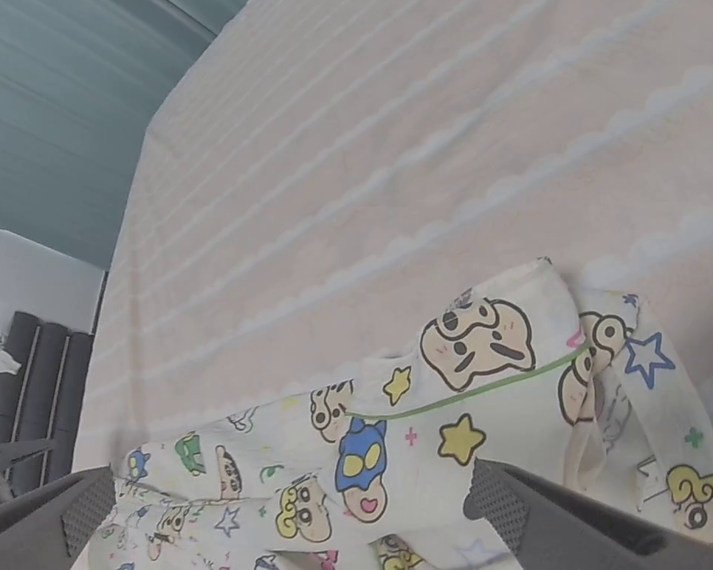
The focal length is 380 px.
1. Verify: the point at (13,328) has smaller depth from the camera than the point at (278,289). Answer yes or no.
No
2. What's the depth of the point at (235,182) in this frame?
About 504 millimeters
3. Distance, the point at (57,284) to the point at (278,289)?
About 2263 millimeters
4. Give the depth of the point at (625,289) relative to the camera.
About 180 millimeters
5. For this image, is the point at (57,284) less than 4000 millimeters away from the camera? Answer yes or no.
Yes
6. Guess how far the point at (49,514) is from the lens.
About 51 millimeters
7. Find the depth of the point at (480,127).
About 274 millimeters
